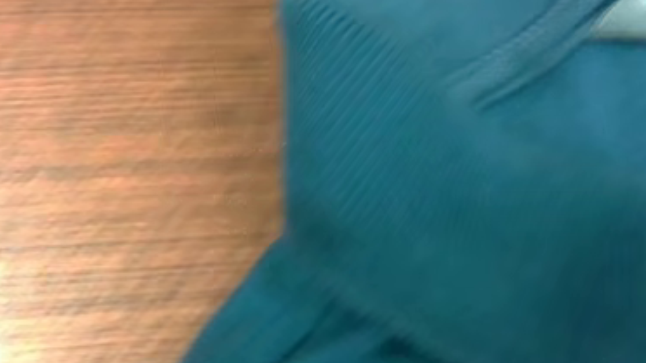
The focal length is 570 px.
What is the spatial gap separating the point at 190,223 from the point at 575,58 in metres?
0.09

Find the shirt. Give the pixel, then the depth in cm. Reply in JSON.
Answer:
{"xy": [547, 244], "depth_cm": 11.3}

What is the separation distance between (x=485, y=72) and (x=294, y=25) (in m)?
0.04

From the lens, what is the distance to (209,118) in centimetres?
11.5

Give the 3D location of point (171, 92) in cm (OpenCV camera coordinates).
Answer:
(-3.2, -1.8, 11.6)

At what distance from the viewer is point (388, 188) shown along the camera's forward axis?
110 mm

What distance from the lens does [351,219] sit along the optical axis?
108 millimetres

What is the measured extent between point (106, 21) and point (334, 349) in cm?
8.2

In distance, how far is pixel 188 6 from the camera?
0.12 metres

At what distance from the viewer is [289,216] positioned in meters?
0.11

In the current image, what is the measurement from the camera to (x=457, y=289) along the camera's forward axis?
0.356 feet

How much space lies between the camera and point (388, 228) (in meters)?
0.11

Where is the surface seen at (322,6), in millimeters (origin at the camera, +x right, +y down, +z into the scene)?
(-1, -34, 115)

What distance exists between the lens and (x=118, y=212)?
0.11 metres

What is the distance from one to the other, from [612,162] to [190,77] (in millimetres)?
87
